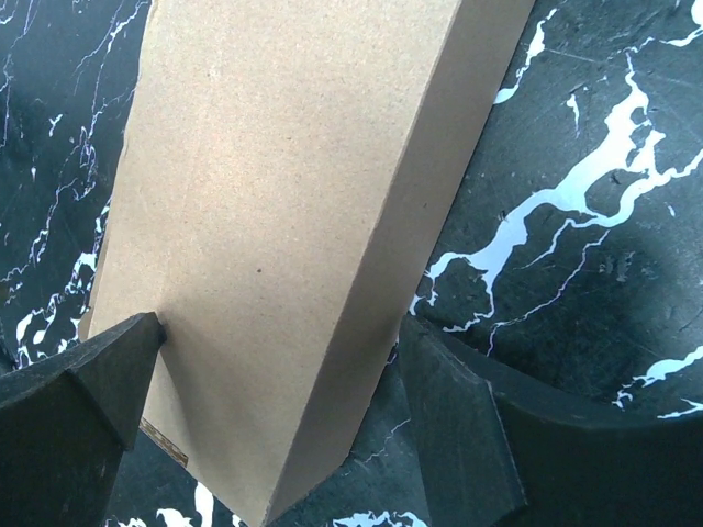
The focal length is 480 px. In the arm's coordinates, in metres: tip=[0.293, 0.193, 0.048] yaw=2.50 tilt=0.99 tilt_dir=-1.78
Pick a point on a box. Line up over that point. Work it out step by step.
Box: pixel (311, 107)
Where the gripper would land: (275, 324)
Error right in the picture ≈ 0.026 m
Error up in the picture ≈ 0.058 m
Picture right, in the arm's axes = (cos(yaw), sin(yaw)) = (cos(2.50), sin(2.50)) = (-0.801, 0.598)
Picture up, in the arm's axes = (-sin(yaw), cos(yaw)) = (-0.598, -0.801)
Move = error right × picture right + error up × picture up = 0.026 × (-0.801, 0.598) + 0.058 × (-0.598, -0.801) = (-0.056, -0.031) m
Goal = tip + move = (0.293, 0.193) + (-0.056, -0.031) = (0.237, 0.162) m
Length of the move = √((-0.056)² + (-0.031)²) = 0.064 m
Already lined up (within 0.02 m)? 0.064 ≥ 0.02, so no
